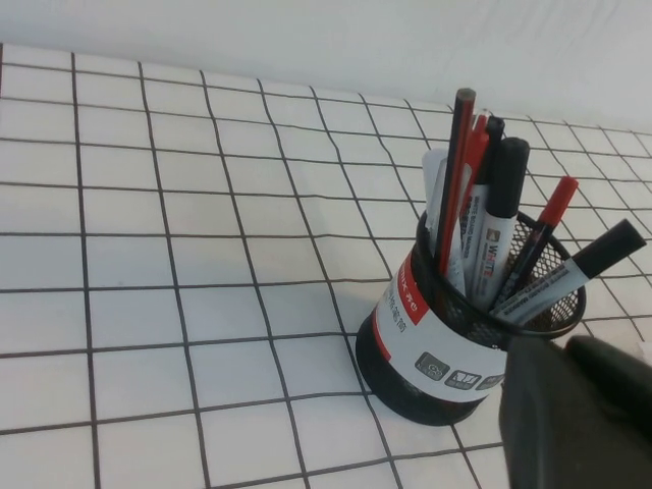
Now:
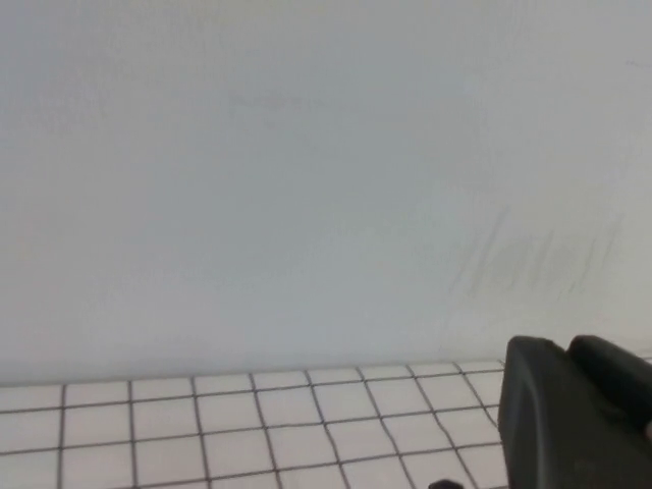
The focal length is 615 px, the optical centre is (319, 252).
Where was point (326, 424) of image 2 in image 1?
[329, 132]
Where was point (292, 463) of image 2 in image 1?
[299, 156]
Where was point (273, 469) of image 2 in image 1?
[281, 157]
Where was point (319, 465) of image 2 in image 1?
[323, 161]
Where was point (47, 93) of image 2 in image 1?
out of view
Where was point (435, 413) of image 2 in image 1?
[427, 140]
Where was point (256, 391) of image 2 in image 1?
[263, 94]
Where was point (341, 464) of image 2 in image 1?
[343, 164]
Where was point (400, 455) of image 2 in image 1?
[395, 166]
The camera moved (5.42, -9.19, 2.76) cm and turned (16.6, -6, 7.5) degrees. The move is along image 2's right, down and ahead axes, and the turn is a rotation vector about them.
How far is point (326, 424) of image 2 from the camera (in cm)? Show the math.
Match in image 1: (329, 132)
Lens distortion: small
With the camera's turn undone = (329, 132) rotated by (-16.6, 6, -7.5) degrees = (389, 307)
Shift in y = 307 - 424 = -117 px
Pixels from centre = 307 - 252 = 55 px
Depth = (focal length * move down - pixels from centre * move ahead) / shift = (615 * (-9.19) - 55 * 2.76) / (-117) = (-5651.85 - 151.8) / (-117) = -5803.65 / (-117) = 49.6 cm
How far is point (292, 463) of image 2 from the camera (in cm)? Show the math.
Match in image 1: (299, 156)
Lens distortion: small
With the camera's turn undone = (299, 156) rotated by (-16.6, 6, -7.5) degrees = (363, 334)
Shift in y = 334 - 463 = -129 px
Pixels from centre = 334 - 252 = 82 px
Depth = (focal length * move down - pixels from centre * move ahead) / shift = (615 * (-9.19) - 82 * 2.76) / (-129) = (-5651.85 - 226.32) / (-129) = -5878.17 / (-129) = 45.6 cm
